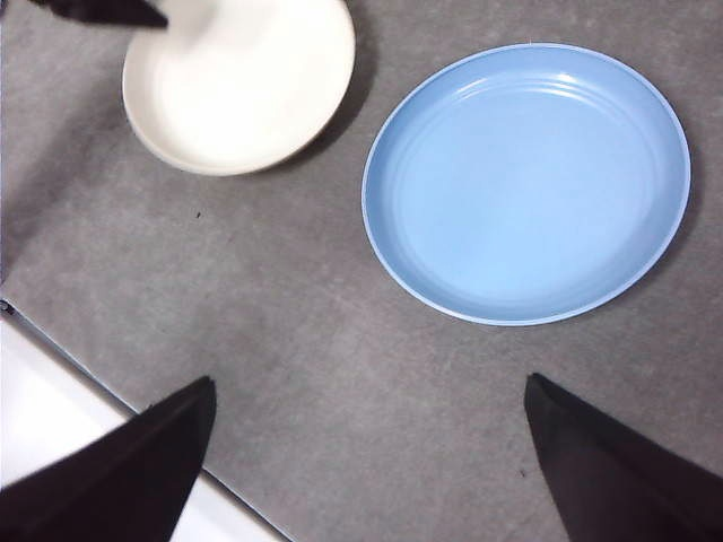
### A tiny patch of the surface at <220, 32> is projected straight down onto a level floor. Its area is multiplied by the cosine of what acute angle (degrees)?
21°.

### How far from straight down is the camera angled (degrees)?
27°.

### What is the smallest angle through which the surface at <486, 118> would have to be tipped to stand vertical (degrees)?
86°.

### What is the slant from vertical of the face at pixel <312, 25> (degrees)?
59°.

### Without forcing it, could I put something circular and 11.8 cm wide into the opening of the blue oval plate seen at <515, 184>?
Yes.

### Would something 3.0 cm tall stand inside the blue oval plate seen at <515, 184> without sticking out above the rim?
No.

